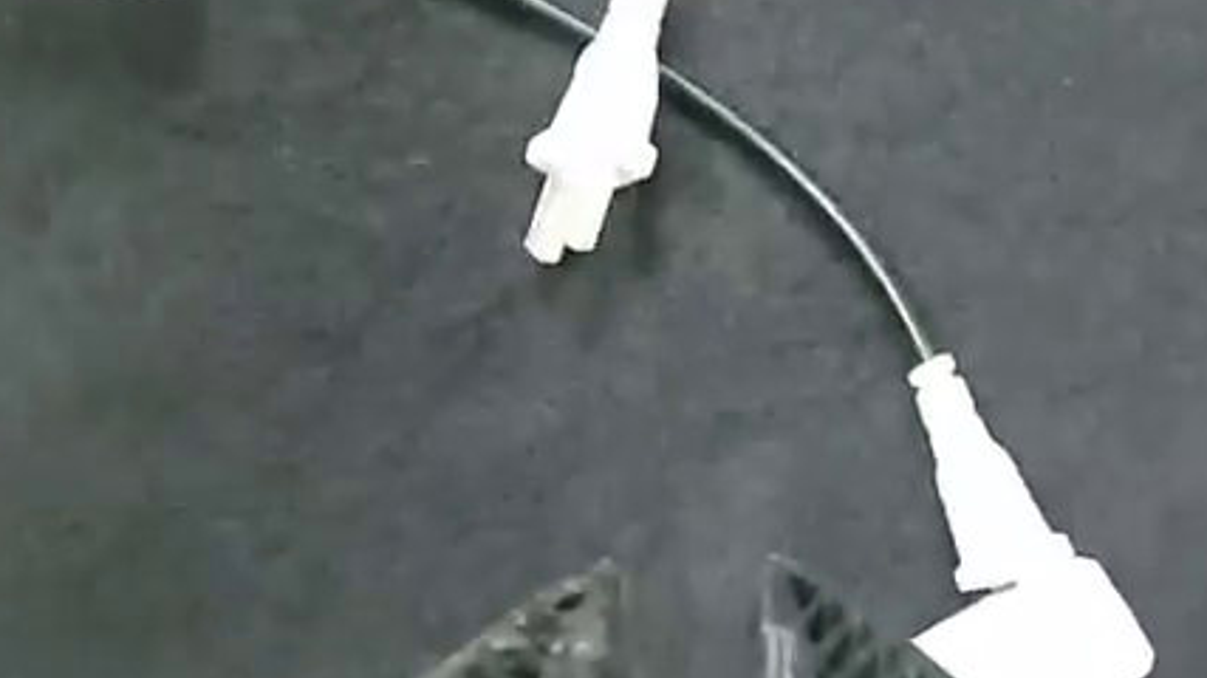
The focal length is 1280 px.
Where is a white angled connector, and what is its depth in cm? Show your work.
Pixel: (592, 153)
Opposite edges: (540, 257), (663, 19)
Apparent size = √((663 - 540)² + (257 - 19)²) = 268 px
Actual size ≈ 4.3 cm
Distance from the camera = focal length · actual size / apparent size = 1280 · 4.3 / 268 = 20.5 cm
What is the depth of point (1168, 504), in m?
0.225
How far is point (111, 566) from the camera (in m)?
0.203
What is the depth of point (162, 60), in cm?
20.9
